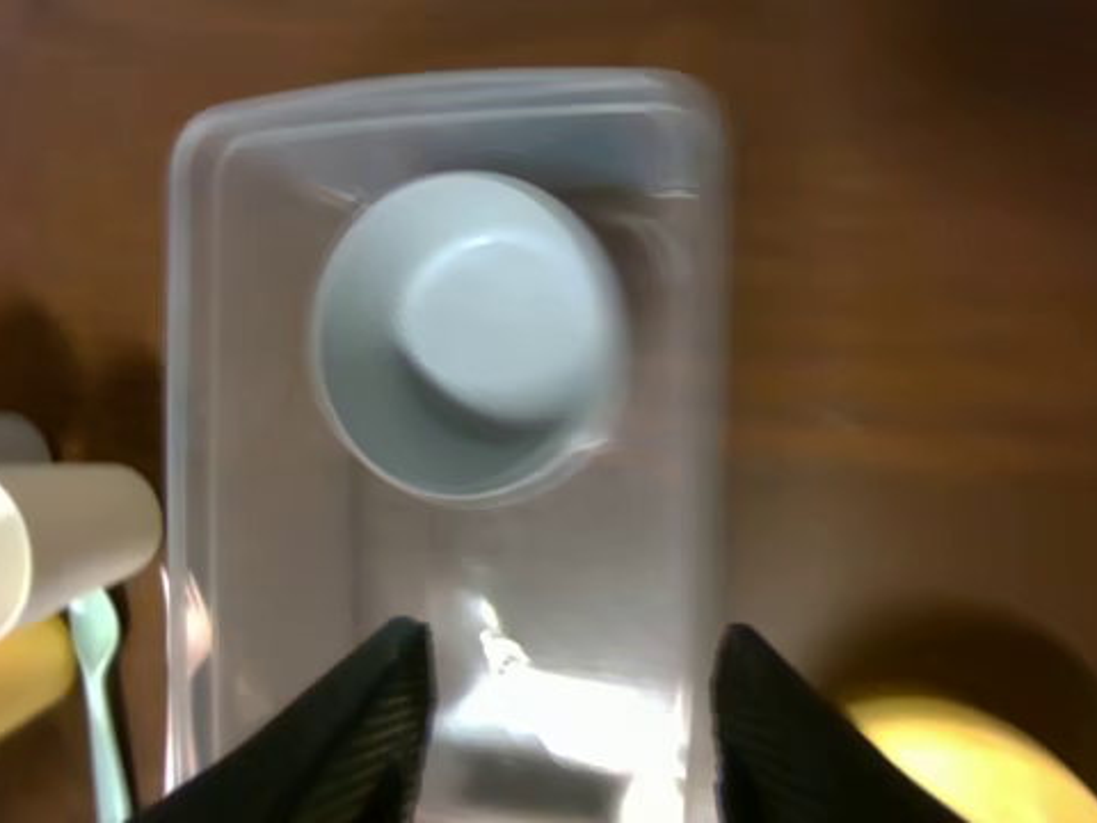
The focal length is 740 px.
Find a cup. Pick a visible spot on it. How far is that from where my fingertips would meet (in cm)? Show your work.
Where the fingertips would meet: at (563, 681), depth ≈ 9.5 cm
Cup: at (19, 536), depth ≈ 34.1 cm
Ahead = object depth - fingertip depth = 34.1 - 9.5 = 24.6 cm
Right of the fingertips ≈ -25.3 cm
Down from the fingertips ≈ 2.4 cm
Straight-line distance = √(ahead² + right² + down²) = √(24.6² + (-25.3)² + 2.4²) = 35.4 cm
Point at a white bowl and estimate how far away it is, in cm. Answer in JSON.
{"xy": [467, 344], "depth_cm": 31.2}
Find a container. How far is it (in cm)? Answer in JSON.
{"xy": [558, 579], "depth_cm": 33.8}
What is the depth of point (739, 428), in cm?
31.4
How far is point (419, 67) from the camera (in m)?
0.344
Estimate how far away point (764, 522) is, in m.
0.313
